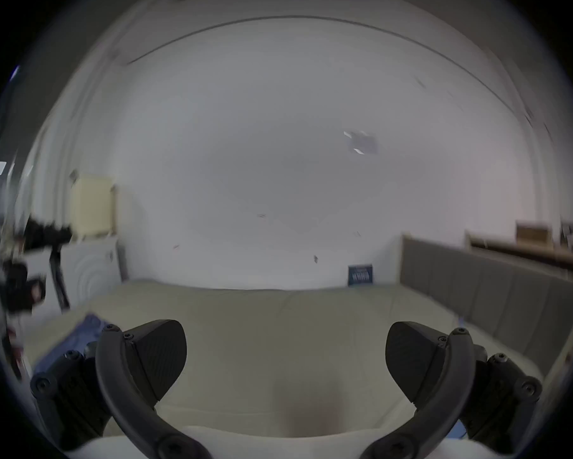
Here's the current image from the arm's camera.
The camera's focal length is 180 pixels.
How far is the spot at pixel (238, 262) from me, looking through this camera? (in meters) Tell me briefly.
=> The range from the camera to the spot at pixel (238, 262) is 1.128 meters.
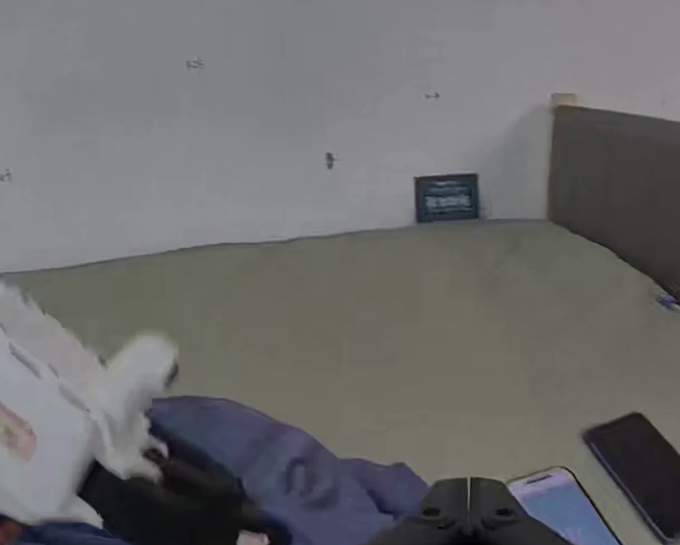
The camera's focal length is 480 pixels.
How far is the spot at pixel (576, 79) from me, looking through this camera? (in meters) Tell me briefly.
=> The range from the camera to the spot at pixel (576, 79) is 1.151 meters.
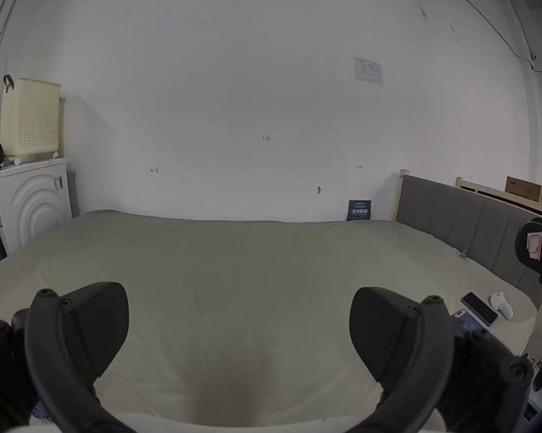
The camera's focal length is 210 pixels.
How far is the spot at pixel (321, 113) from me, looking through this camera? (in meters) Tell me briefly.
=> The range from the camera to the spot at pixel (321, 113) is 1.131 meters.
